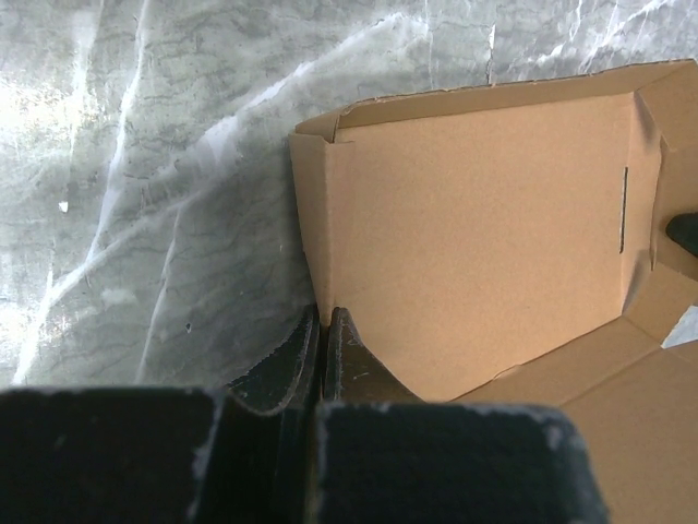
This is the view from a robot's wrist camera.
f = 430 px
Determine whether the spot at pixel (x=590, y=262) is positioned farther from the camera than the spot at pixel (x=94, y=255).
yes

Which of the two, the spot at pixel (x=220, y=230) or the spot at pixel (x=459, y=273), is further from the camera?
the spot at pixel (x=459, y=273)

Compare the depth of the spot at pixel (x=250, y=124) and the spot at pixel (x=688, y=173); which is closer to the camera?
the spot at pixel (x=250, y=124)

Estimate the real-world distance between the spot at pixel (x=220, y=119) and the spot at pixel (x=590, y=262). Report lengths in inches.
roughly 8.0 inches

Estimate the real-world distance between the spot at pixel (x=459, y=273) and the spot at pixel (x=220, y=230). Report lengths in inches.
roughly 4.0 inches

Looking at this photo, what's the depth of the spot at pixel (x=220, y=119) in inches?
roughly 5.2 inches

